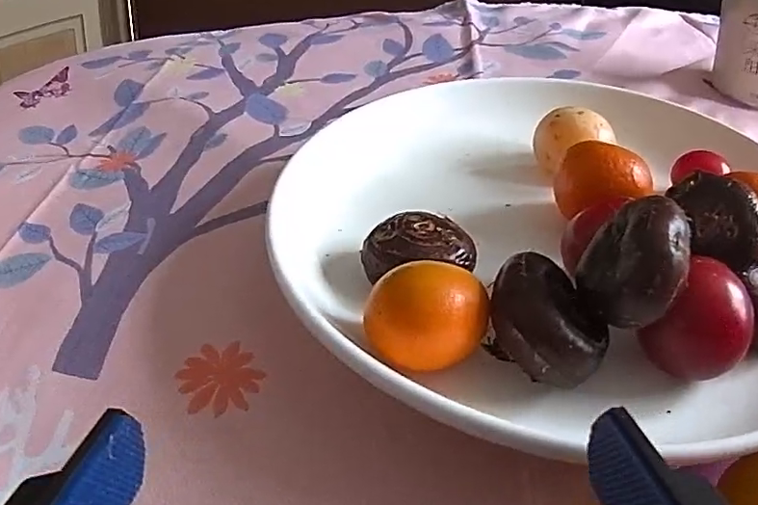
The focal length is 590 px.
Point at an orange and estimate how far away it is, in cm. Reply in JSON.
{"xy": [429, 311], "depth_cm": 17.2}
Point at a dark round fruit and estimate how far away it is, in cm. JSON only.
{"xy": [407, 237], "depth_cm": 21.4}
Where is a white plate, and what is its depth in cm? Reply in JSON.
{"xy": [450, 150], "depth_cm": 30.3}
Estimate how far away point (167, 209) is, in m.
0.30
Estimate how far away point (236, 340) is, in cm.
21.9
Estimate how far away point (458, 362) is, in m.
0.19
